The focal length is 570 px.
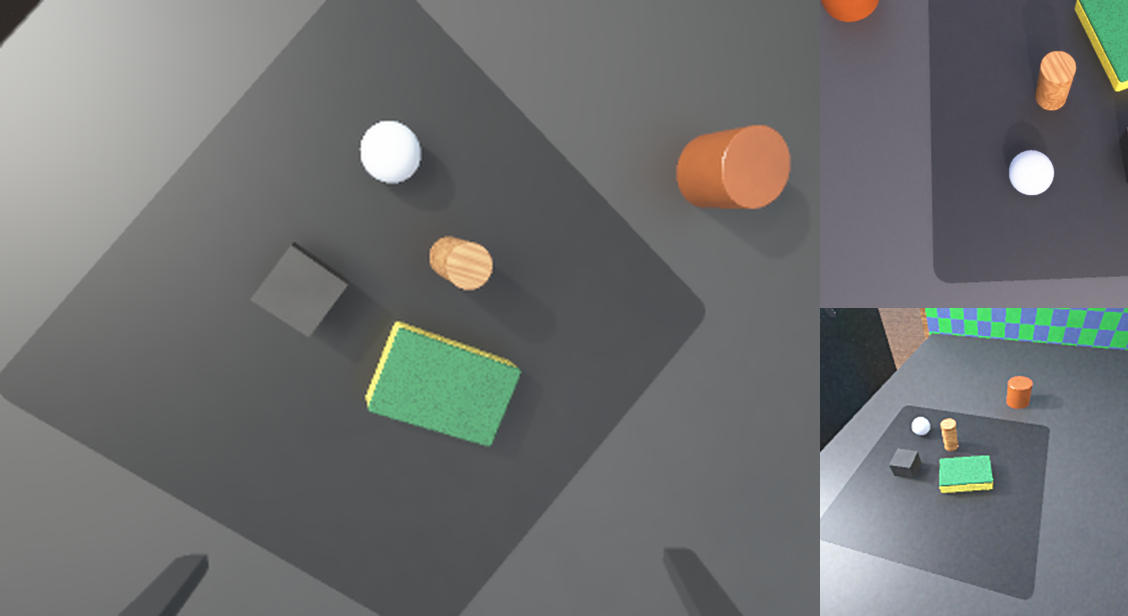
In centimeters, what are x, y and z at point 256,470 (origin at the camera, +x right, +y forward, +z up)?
(-10.6, 43.6, -12.1)

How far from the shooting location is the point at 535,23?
15.96 inches

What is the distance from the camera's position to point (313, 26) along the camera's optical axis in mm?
390

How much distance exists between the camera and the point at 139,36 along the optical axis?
382 millimetres

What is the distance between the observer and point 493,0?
1.311ft

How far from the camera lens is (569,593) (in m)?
0.492

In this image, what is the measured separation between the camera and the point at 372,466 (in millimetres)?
447

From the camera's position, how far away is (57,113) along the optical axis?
384 mm

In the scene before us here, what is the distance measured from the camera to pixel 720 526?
19.75 inches

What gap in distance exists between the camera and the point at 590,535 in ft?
1.589
